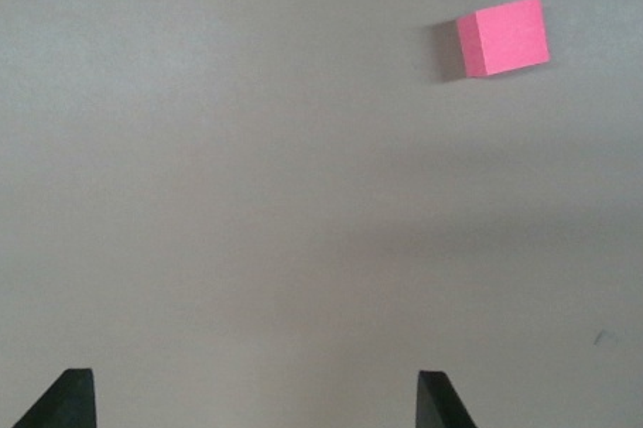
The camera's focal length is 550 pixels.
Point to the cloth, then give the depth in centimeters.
The camera can't see the cloth from here.
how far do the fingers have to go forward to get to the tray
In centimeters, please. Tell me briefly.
I don't see any tray in this image.
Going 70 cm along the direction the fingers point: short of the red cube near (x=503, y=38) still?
No.
